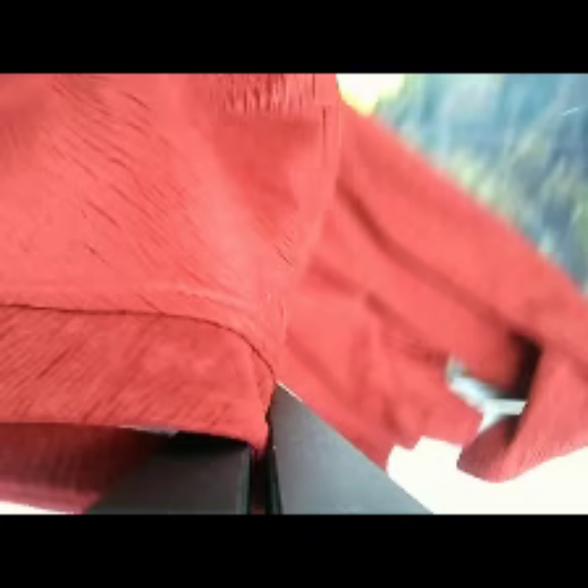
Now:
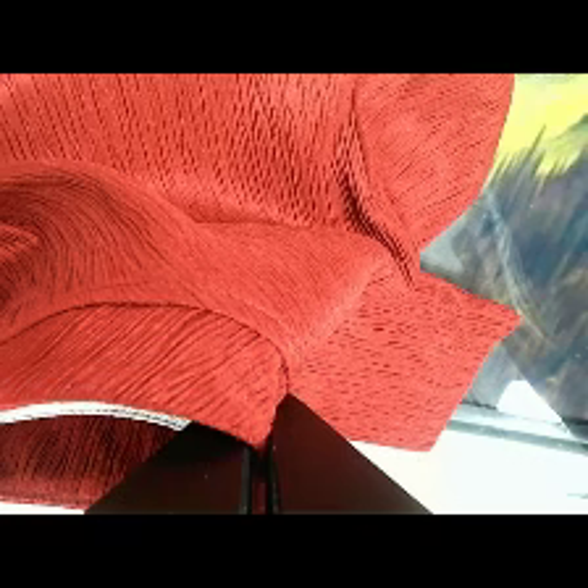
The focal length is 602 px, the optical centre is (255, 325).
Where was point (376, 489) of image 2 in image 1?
on the gripper
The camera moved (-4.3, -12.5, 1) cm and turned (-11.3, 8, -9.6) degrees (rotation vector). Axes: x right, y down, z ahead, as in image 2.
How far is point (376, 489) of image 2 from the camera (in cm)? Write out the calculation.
Match in image 1: it moves with the camera, so can't triangulate
Estimated depth ≈ 14.5 cm
